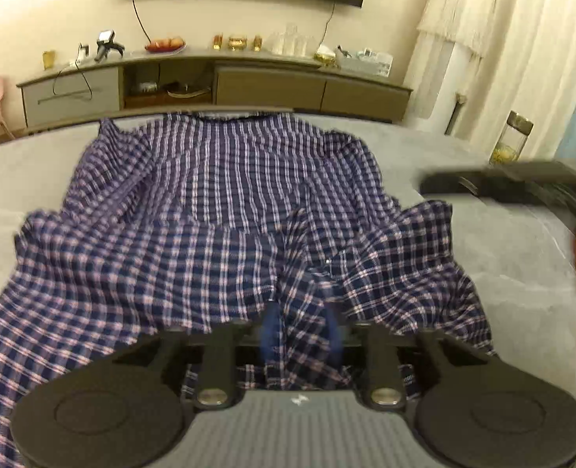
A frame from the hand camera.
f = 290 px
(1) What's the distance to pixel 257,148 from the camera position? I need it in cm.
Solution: The camera is 34.1 centimeters from pixel 257,148.
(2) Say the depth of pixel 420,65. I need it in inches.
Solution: Roughly 57.0 inches.
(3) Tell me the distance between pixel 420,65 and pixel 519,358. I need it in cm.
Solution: 181.3 centimeters or so.
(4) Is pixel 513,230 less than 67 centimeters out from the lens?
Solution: Yes
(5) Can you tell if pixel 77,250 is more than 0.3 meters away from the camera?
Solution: No
